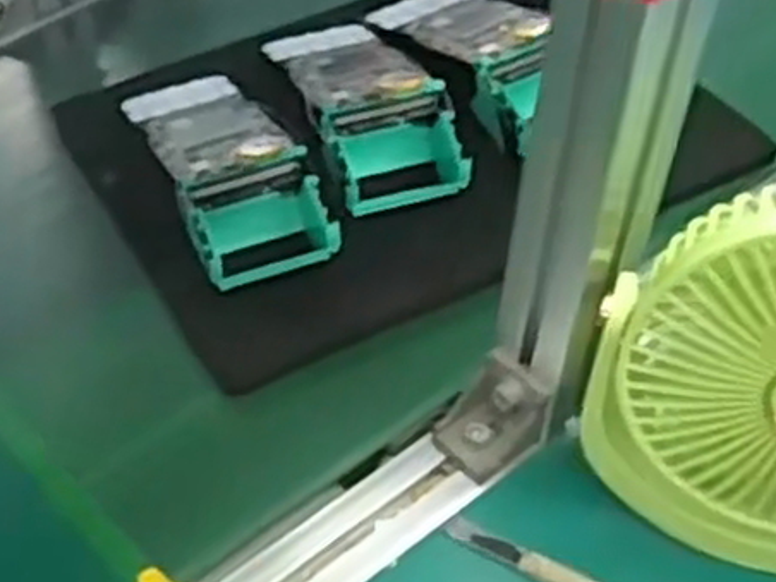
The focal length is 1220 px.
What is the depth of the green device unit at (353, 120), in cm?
70.2
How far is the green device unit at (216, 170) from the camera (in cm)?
67.5
